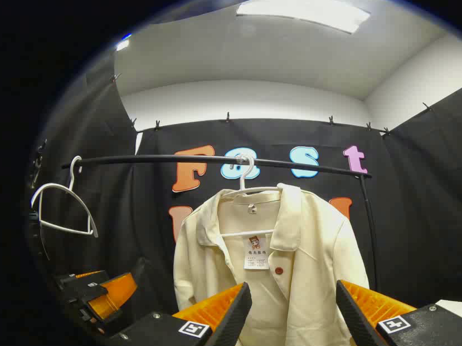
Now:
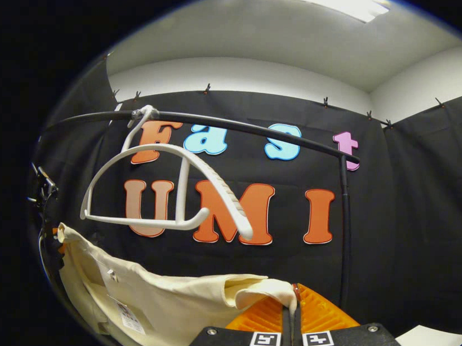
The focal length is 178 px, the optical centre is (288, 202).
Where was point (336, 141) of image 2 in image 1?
[346, 155]
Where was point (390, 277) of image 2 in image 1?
[409, 264]
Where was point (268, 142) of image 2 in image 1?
[293, 163]
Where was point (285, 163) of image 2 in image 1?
[309, 180]
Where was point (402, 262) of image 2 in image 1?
[417, 249]
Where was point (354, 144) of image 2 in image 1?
[361, 156]
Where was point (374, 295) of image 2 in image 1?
[398, 280]
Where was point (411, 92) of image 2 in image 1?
[401, 94]
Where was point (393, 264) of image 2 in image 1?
[409, 252]
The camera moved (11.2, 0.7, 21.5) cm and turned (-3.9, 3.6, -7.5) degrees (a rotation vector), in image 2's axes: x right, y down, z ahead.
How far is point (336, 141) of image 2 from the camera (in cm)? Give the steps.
Match in image 1: (346, 155)
Lens distortion: too large to triangulate
Depth ≈ 107.0 cm
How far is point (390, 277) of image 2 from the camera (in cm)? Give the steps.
Match in image 1: (409, 264)
Lens distortion: too large to triangulate
Depth ≈ 102.0 cm
